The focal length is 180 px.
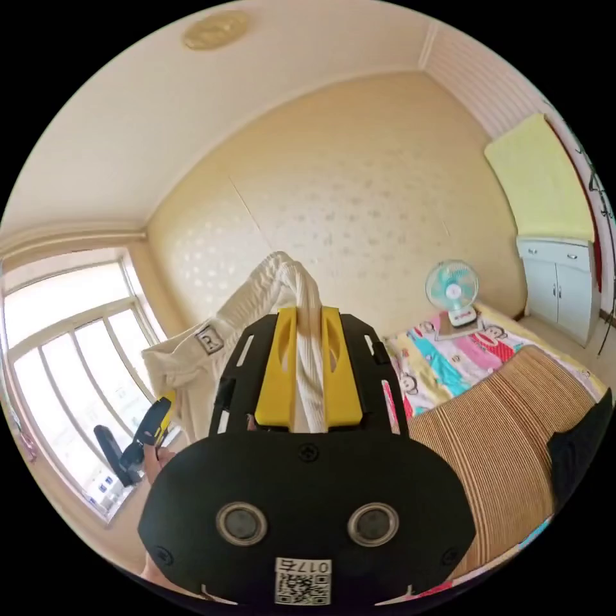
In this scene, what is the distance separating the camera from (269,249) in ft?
5.224

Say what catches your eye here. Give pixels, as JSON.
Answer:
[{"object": "window", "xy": [70, 359]}, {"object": "yellow cloth", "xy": [539, 179]}, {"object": "white cabinet", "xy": [555, 282]}, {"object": "small fan", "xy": [452, 292]}, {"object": "brown striped mat", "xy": [507, 424]}, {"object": "pants", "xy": [256, 289]}]
